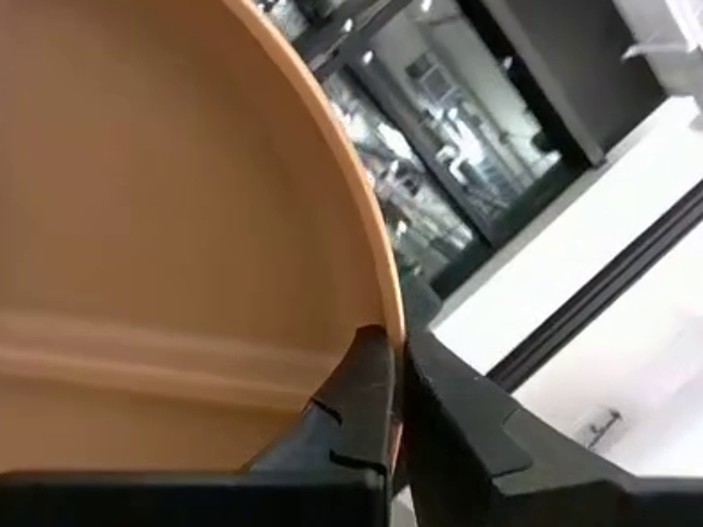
Has the point at (559,515) got more than 0.021 m of space between it and the camera?
Answer:
yep
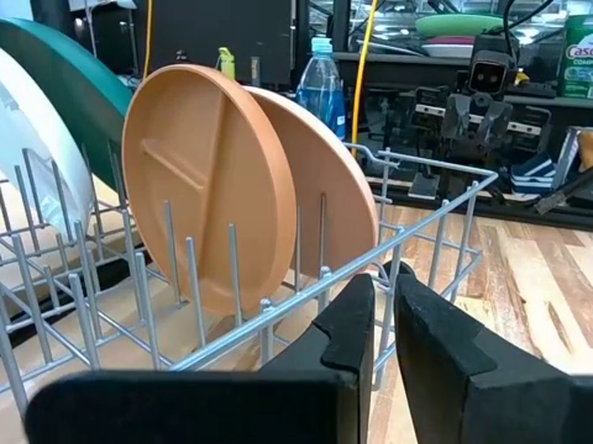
Has the point at (452,358) got more than 0.03 m of space between it and the camera?
Answer:
yep
